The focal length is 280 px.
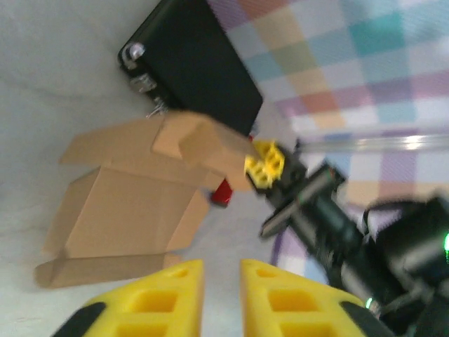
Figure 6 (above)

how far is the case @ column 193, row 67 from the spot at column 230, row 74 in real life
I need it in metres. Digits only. 0.103
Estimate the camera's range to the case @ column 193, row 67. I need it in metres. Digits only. 0.472
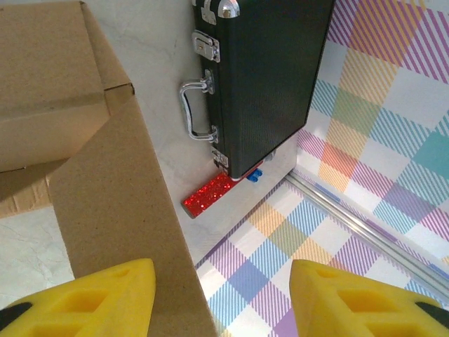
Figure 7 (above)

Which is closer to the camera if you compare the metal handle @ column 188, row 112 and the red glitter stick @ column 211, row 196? metal handle
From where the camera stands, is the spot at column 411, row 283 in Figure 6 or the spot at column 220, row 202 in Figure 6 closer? spot at column 411, row 283 in Figure 6
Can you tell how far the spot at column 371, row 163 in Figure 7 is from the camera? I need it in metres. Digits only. 0.609
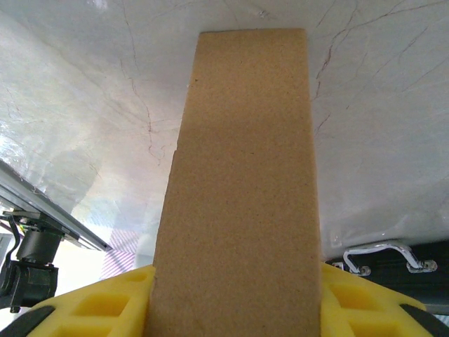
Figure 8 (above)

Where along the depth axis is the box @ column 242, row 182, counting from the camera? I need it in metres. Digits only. 0.082
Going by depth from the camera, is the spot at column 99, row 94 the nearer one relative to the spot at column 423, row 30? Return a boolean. False
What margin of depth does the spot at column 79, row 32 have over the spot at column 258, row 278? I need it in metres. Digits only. 0.043
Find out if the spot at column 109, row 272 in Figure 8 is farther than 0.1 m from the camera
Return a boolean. False
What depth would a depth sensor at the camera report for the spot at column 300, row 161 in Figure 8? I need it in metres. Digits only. 0.082
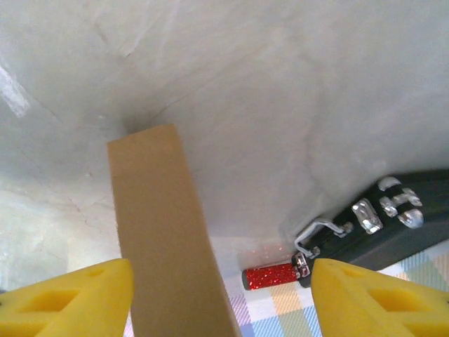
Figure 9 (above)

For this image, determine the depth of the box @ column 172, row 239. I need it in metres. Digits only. 0.129
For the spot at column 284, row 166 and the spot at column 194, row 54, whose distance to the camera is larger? spot at column 284, row 166
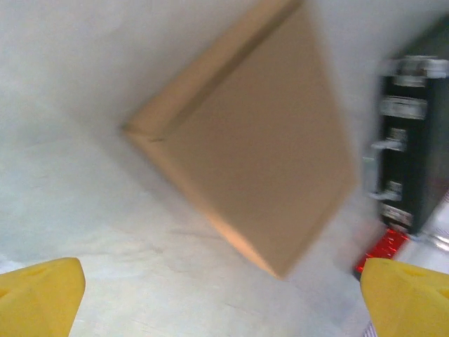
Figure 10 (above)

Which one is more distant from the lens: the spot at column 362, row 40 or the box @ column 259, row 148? spot at column 362, row 40
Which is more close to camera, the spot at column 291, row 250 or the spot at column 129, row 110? spot at column 129, row 110
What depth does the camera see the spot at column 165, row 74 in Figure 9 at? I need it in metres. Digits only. 0.149
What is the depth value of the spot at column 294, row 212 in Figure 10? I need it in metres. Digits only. 0.240
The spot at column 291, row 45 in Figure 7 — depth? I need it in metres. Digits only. 0.360
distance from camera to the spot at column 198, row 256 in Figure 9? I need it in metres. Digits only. 0.125
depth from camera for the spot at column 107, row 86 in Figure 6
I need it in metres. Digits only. 0.425
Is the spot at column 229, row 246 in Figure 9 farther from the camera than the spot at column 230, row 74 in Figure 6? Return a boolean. False
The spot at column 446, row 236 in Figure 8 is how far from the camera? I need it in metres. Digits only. 0.294
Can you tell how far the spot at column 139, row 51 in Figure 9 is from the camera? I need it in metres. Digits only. 0.135
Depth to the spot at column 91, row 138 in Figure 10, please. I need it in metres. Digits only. 0.164
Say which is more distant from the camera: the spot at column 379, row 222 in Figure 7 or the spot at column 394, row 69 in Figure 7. spot at column 379, row 222 in Figure 7
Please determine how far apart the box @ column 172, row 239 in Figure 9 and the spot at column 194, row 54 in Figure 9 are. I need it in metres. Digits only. 0.094
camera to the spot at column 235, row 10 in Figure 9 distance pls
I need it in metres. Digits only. 0.130
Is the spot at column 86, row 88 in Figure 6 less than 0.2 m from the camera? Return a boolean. False
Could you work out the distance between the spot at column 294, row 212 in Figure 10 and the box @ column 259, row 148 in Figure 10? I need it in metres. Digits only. 0.081
